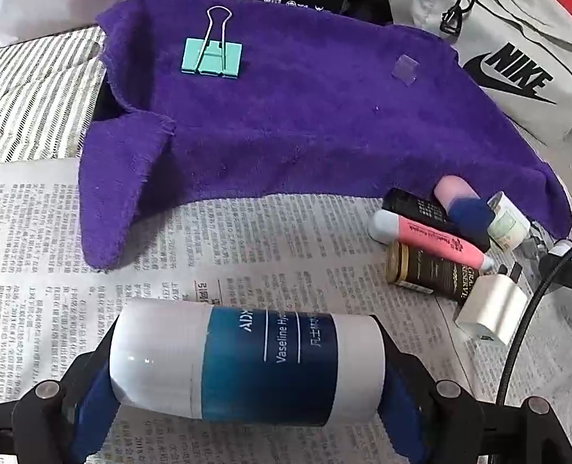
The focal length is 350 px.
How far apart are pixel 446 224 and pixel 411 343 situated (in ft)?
0.253

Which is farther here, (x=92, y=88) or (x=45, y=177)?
(x=92, y=88)

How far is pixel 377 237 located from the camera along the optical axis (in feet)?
0.587

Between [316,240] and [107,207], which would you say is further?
[316,240]

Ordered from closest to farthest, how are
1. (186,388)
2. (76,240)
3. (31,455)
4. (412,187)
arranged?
1. (31,455)
2. (186,388)
3. (76,240)
4. (412,187)

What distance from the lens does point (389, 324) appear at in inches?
6.12

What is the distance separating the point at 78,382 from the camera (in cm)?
7.0

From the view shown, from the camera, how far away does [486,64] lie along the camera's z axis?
12.78 inches

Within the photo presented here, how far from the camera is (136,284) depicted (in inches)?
5.28

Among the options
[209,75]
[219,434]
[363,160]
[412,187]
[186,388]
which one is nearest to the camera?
[186,388]

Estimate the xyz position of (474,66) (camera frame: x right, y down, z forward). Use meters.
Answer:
(0.232, -0.195, 0.334)

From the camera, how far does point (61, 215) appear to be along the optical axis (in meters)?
0.139

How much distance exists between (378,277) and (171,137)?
0.392 feet

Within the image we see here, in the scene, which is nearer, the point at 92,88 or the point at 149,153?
the point at 149,153

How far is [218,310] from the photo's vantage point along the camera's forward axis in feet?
0.307

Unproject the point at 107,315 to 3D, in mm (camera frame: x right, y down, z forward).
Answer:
(-71, 34, 122)

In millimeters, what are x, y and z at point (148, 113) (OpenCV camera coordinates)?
(-63, -55, 144)

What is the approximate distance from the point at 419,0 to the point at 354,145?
0.982ft

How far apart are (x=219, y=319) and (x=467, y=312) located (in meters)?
0.129

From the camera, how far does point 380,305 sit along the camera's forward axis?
0.526 ft

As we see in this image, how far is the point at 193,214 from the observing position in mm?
162

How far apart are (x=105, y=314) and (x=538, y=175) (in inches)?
11.98

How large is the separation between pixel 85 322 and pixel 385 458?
135 mm
